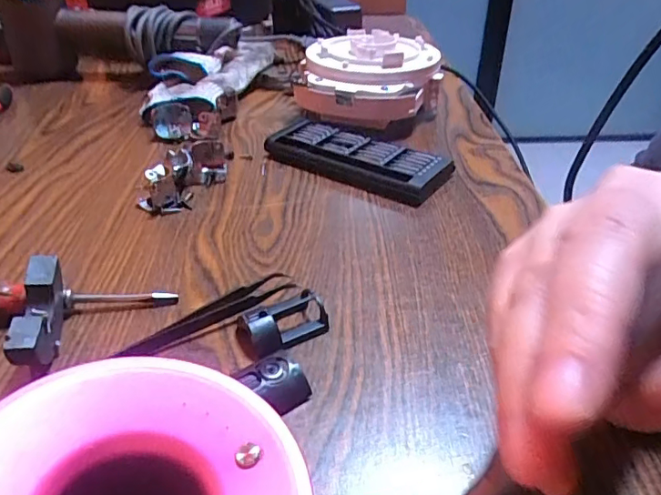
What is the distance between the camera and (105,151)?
48.9cm

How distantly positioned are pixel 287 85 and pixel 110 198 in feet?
0.915

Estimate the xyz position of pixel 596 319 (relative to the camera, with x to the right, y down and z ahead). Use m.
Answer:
(0.048, 0.013, 0.095)

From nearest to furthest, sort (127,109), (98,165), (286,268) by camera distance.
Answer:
1. (286,268)
2. (98,165)
3. (127,109)

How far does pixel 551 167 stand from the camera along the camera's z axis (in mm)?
2009

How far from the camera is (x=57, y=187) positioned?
1.401 ft

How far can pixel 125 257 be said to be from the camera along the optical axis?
0.354 m

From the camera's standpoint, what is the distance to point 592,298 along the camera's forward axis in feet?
0.336

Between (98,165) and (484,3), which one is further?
(484,3)

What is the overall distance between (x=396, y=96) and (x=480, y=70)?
1596 millimetres

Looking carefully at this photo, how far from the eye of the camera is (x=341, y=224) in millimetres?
396

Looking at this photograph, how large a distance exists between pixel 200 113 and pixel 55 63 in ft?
0.909

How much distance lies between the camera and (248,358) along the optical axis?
281mm

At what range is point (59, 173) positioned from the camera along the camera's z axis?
17.72 inches

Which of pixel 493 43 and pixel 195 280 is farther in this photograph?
pixel 493 43

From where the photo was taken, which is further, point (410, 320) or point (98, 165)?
point (98, 165)

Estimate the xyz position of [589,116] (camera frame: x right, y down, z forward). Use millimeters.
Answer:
(1141, -576, 2335)

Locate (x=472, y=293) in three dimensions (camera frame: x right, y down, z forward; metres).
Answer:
(0.087, 0.028, 0.325)

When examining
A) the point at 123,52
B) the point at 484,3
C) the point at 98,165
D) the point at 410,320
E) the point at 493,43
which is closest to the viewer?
the point at 410,320

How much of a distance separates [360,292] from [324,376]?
7.0 centimetres

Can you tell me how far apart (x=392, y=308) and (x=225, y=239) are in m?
0.132

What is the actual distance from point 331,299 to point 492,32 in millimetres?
1865

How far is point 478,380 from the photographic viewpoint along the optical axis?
0.887 feet
